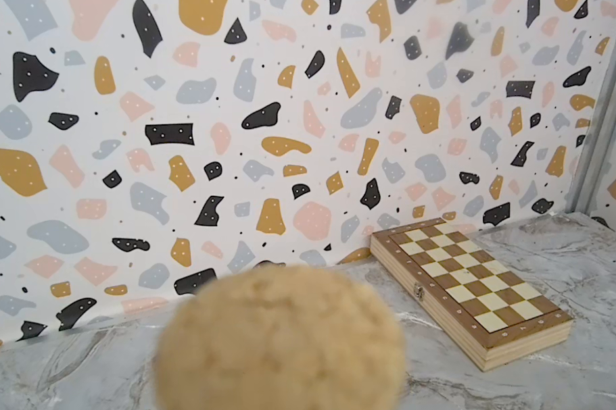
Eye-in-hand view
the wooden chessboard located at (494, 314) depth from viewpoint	513 mm
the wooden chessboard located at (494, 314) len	241 mm
